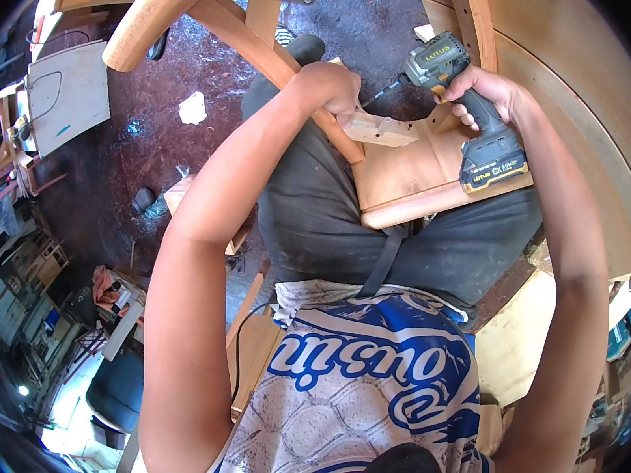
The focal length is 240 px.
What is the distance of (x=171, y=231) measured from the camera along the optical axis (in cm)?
21.2

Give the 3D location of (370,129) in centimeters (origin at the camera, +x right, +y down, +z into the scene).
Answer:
(9.4, -18.4, 38.1)

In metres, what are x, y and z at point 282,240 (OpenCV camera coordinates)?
(-0.053, 0.007, 0.389)

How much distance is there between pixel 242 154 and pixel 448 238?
0.344 meters

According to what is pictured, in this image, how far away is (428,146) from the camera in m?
0.391

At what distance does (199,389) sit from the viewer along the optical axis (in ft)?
0.512

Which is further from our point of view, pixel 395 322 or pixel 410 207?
pixel 410 207

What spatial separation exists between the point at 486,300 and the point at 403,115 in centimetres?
114.2

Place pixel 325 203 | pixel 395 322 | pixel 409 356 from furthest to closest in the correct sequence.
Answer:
1. pixel 325 203
2. pixel 395 322
3. pixel 409 356

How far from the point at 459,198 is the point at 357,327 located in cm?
27.0

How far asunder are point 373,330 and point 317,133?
275mm

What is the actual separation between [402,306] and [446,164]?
0.260 m

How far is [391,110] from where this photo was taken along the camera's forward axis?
27.45 inches

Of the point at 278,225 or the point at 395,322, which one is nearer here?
the point at 395,322

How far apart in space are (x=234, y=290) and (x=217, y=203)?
4.930 ft

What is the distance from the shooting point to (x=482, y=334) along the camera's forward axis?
1.304 m

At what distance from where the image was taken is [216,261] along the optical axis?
0.738ft

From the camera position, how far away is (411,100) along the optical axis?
657 millimetres

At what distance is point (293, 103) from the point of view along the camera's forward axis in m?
0.234

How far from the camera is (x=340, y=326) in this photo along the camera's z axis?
0.798ft

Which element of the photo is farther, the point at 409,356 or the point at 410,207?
the point at 410,207

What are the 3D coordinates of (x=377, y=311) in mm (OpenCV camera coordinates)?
(77, 91, 280)

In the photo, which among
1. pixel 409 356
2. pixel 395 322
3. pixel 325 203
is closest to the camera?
pixel 409 356
